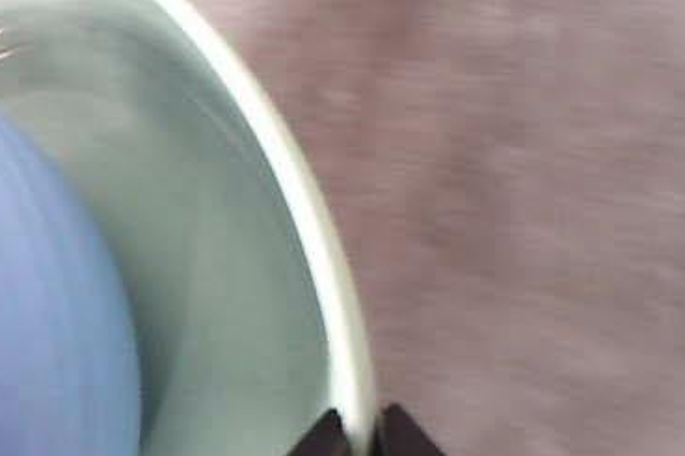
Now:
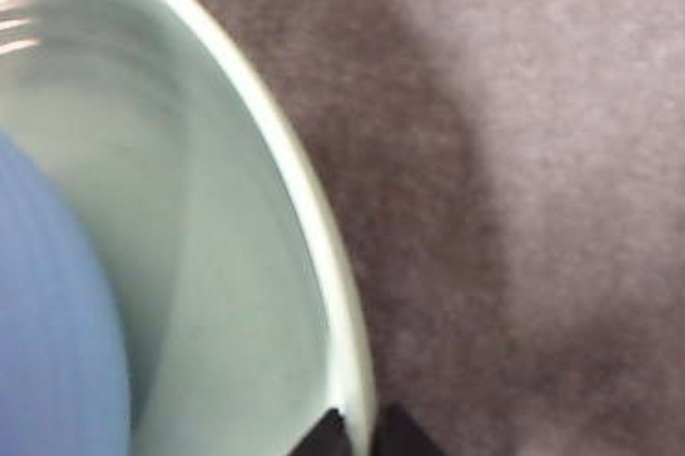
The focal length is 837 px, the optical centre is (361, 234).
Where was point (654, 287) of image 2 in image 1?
[416, 272]
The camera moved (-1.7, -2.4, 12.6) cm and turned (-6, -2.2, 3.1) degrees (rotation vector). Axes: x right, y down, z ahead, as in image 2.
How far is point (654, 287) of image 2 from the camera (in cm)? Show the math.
In image 1: (416, 272)
Lens distortion: small
With the camera's turn undone = (416, 272) rotated by (6, 2.2, -3.1) degrees = (448, 180)
Parallax in x = 448 - 654 = -206 px
Pixels from centre = 448 - 361 = 87 px
Depth = (focal length * move right - pixels from centre * move ahead) / parallax = (837 * (-1.7) - 87 * 12.6) / (-206) = (-1422.9 - 1096.2) / (-206) = -2519.1 / (-206) = 12.2 cm
